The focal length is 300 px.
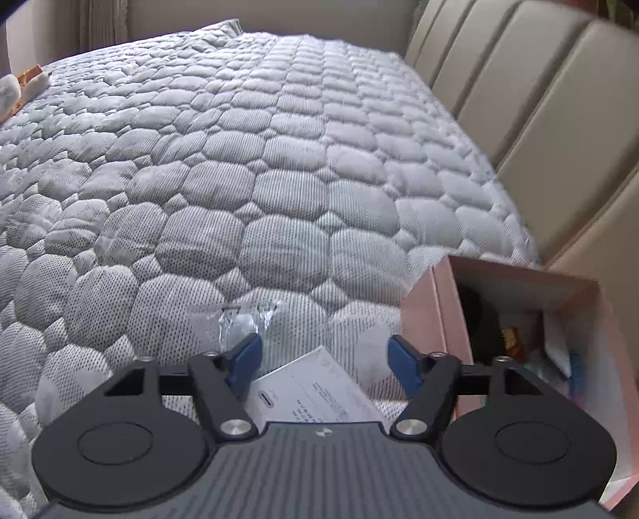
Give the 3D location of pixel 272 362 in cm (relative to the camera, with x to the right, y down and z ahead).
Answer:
(-3.3, 5.8, 17.8)

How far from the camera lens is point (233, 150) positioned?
0.304 m

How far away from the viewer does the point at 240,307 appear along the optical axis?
19.7 cm

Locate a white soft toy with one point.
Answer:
[10, 93]

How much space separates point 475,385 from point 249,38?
1.006 m

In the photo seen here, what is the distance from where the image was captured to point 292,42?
693 millimetres

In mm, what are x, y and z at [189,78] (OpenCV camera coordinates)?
(-255, -360, 432)

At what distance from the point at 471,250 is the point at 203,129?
34.6cm

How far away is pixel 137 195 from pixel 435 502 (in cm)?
30.8

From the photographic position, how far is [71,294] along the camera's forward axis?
0.172 metres

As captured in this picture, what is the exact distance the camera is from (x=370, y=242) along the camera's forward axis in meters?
0.255

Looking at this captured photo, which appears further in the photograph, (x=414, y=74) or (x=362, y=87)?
(x=414, y=74)

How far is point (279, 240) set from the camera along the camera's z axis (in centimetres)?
23.8

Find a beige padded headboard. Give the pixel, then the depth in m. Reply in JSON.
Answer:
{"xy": [539, 119], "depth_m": 0.294}

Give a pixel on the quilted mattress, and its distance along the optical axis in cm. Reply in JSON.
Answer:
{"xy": [240, 159], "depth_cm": 29.6}

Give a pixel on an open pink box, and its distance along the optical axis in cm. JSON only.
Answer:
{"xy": [447, 327], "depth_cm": 15.1}

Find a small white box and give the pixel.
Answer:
(316, 391)

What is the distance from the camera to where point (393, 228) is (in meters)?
0.274

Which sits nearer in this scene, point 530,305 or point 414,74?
point 530,305

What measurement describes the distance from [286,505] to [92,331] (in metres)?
0.202

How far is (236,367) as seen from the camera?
4.08 inches

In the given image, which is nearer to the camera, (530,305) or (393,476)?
(393,476)
